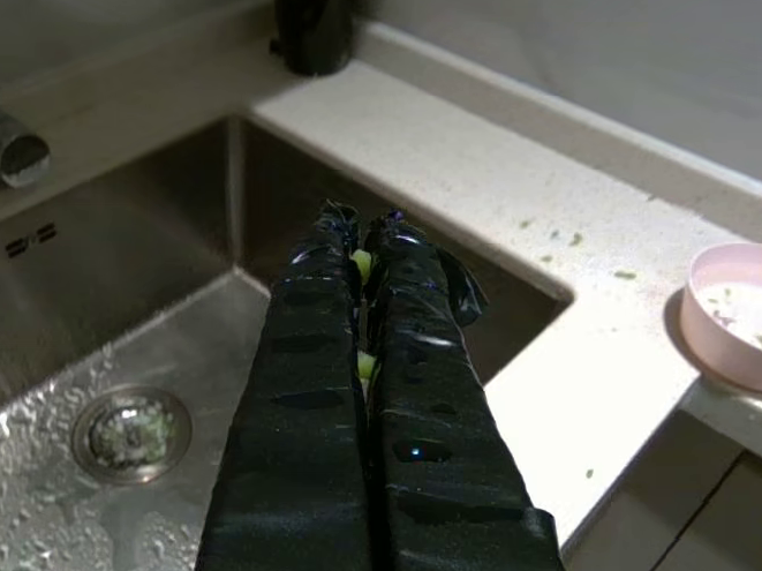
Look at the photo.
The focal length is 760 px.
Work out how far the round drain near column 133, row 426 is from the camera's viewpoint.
73.5 cm.
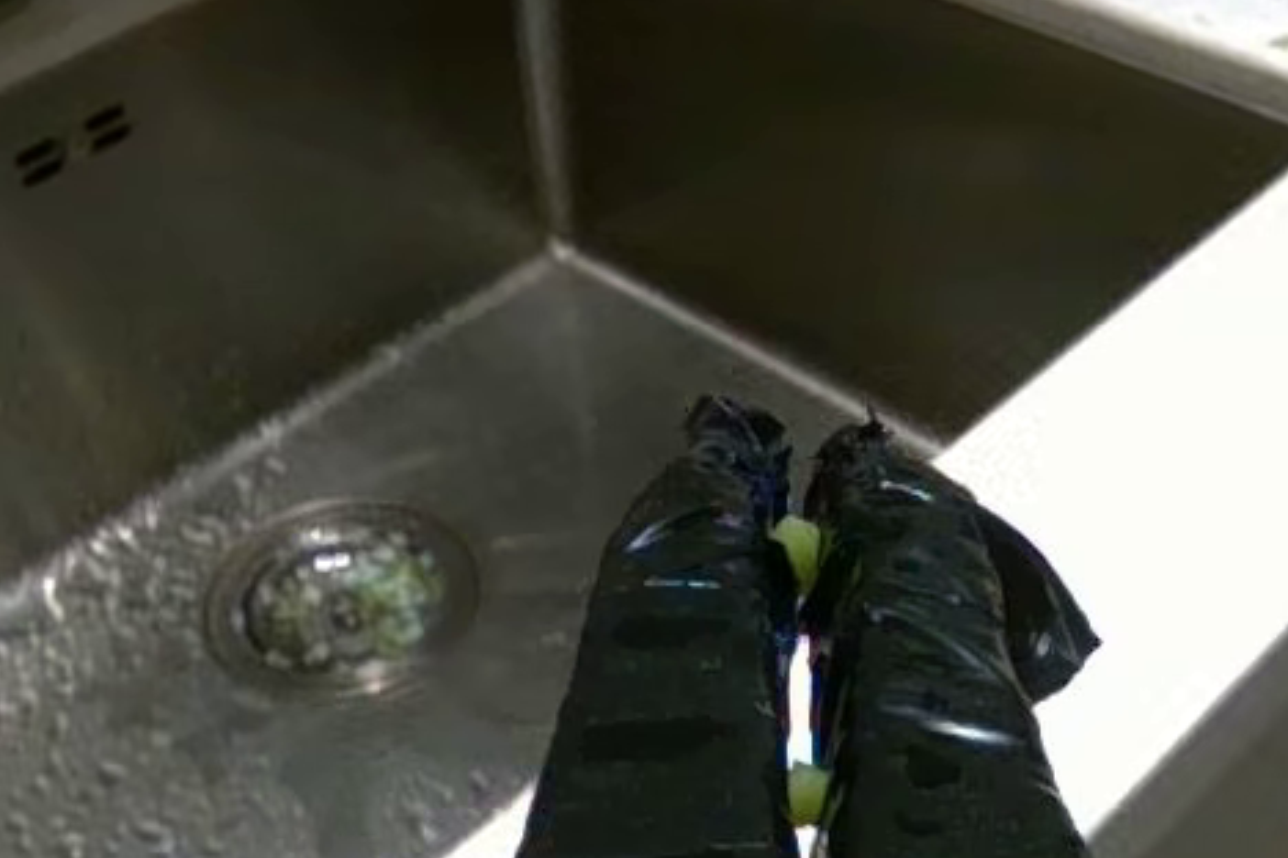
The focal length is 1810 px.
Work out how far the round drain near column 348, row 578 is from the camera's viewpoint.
76.0 cm.
